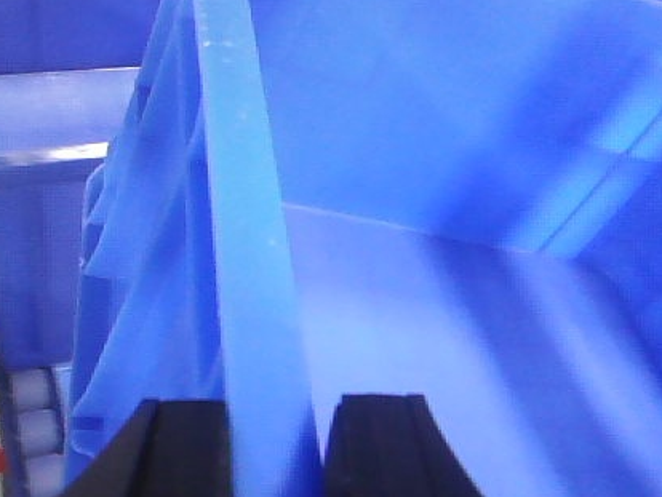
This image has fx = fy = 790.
Q1. What is the direct line distance between the surface at (280,318) and the surface at (382,363)? I need it in millimeters. Digits only.
A1. 246

Q2. What is the distance between the surface at (574,119) and the surface at (247,227), measured point to point? I need it in millimeters. Digits only.
A2. 304

Q3. Compare the depth of the surface at (574,119) and the surface at (15,453). Which is farther?
A3. surface at (15,453)

Q4. What's the depth of the surface at (280,318) in this frame? I need it in millimeters. Digits only.
A4. 115

Q5. is the camera less than 200mm away from the surface at (376,211)
Return a boolean.
A5. False

Q6. Guess how far the surface at (454,120) is from the lens. I need it in millimeters. Digits only.
A6. 378

